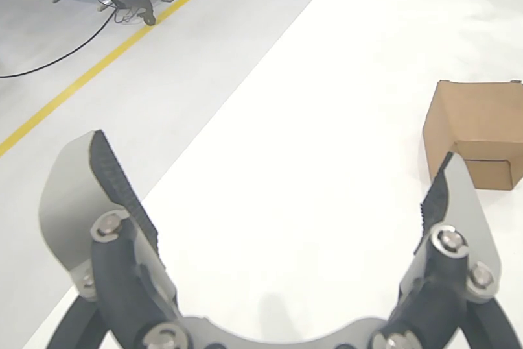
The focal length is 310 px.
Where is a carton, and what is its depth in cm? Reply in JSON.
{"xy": [483, 132], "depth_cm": 27.9}
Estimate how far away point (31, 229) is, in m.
1.111
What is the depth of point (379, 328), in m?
0.063
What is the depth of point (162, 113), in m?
1.403
